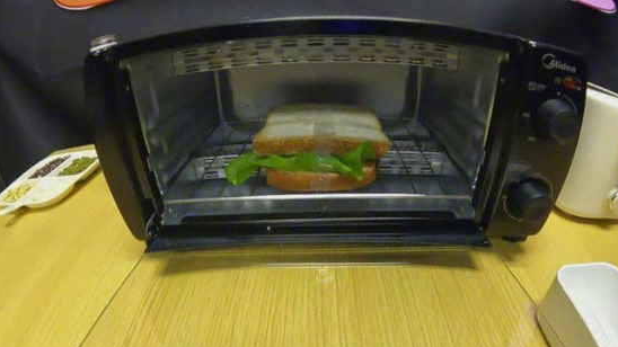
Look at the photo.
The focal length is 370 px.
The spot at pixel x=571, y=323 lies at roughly 14.8 centimetres from the camera.
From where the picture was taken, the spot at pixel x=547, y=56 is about 17.9 centimetres away.
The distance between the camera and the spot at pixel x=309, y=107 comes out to 32.6 centimetres.
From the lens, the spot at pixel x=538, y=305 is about 19.9 centimetres away.
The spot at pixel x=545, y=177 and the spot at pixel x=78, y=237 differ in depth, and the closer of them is the spot at pixel x=545, y=177.
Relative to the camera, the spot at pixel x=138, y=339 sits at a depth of 18.9 centimetres.
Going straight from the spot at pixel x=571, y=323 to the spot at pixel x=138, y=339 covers 26.9 centimetres.
